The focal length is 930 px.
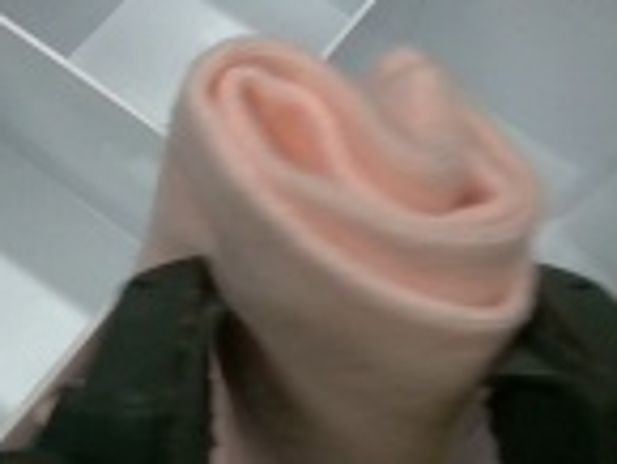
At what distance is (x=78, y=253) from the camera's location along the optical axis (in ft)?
0.658

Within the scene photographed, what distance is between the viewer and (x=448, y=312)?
84mm

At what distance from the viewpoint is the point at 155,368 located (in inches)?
2.97

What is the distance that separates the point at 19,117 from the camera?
0.190 m

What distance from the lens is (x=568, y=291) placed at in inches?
3.62

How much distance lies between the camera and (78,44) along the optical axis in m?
0.220

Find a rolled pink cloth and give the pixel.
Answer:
[342,338]

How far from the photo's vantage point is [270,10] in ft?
0.763

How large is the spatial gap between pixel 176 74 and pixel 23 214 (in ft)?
0.164

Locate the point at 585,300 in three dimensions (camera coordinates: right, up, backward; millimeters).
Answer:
(27, -7, -90)

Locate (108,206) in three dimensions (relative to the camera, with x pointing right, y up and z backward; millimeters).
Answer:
(-43, 5, -199)

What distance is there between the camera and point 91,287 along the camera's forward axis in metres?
0.198
